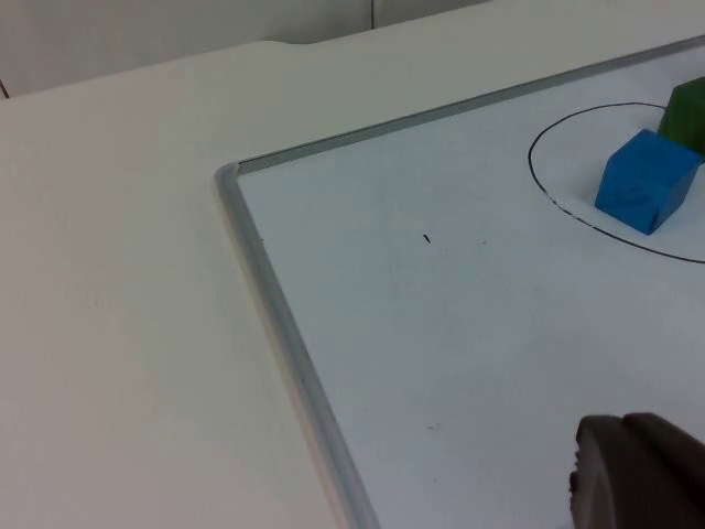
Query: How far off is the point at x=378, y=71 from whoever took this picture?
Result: 69.2 centimetres
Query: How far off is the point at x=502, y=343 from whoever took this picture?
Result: 45.9 centimetres
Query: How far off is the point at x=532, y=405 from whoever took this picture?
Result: 42.8 centimetres
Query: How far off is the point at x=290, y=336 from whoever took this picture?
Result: 46.9 centimetres
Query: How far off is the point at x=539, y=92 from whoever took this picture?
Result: 65.3 centimetres
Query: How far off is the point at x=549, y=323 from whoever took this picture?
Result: 47.0 centimetres
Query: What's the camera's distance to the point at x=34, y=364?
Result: 46.0 centimetres
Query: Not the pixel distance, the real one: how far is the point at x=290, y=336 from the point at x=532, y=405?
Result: 16.7 centimetres
